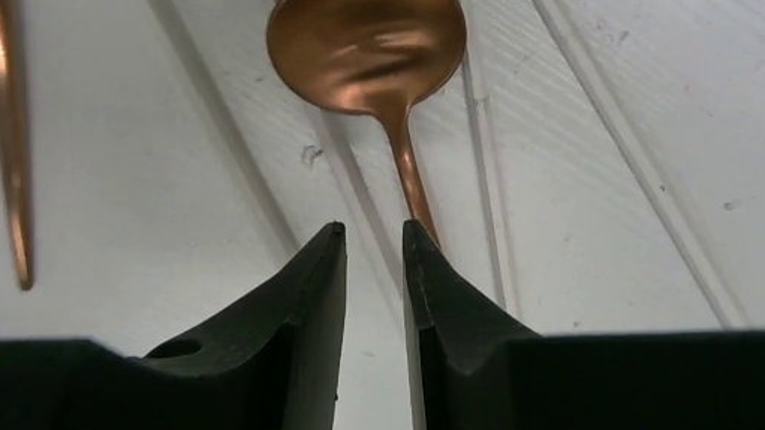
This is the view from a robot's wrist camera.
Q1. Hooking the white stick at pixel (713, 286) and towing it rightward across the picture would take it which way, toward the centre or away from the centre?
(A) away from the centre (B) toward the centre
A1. (A) away from the centre

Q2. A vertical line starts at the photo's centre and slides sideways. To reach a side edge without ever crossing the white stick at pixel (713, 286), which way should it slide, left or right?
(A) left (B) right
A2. (A) left

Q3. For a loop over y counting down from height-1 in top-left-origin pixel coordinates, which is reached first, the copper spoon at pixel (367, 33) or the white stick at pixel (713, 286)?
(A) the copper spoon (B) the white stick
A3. (B) the white stick

